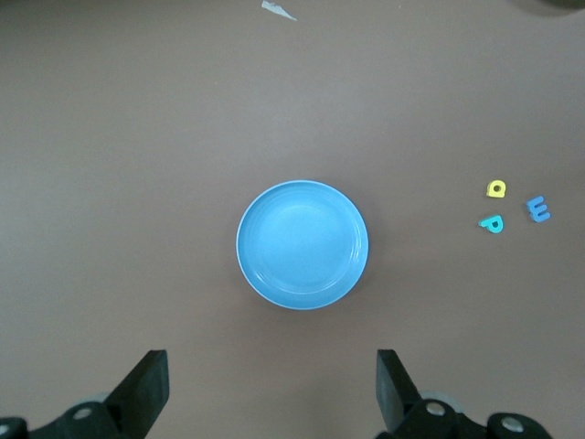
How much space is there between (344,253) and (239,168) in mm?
207

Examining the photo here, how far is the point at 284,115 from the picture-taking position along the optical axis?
52.8 cm

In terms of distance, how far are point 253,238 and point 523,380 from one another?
49.5 centimetres

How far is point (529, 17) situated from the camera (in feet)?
1.632

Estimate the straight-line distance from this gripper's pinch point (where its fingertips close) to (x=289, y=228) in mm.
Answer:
386

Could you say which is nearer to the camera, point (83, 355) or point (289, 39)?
point (289, 39)

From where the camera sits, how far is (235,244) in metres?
0.559

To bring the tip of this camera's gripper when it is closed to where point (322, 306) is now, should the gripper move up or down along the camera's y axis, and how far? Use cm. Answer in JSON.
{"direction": "down", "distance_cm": 7.1}

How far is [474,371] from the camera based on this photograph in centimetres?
57.4

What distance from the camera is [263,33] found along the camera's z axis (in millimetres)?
512

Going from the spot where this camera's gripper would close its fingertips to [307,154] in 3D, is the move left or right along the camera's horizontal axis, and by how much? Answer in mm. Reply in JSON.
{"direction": "right", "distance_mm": 29}

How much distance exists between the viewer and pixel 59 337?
1.940ft

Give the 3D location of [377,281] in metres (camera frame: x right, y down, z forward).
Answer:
(0.130, 0.091, 0.559)

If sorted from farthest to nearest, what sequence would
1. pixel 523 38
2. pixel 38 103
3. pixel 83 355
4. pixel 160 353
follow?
1. pixel 83 355
2. pixel 38 103
3. pixel 523 38
4. pixel 160 353

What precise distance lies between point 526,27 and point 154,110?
21.82 inches

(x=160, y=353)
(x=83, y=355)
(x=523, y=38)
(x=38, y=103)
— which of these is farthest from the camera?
(x=83, y=355)

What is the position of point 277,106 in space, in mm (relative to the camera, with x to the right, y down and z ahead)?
(-27, -174, 526)

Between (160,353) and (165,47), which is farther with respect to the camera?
(165,47)

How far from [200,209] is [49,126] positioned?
0.265 m

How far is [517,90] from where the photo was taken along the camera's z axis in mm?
511

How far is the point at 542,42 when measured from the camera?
50.1 centimetres

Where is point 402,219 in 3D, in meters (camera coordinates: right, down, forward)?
(0.165, -0.007, 0.544)

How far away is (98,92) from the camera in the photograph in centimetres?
53.3

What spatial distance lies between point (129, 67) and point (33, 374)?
0.537m

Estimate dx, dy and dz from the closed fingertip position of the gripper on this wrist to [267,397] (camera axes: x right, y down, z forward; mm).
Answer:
(-37, 230, 428)

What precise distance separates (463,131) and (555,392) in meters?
0.451

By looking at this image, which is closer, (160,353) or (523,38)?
(160,353)
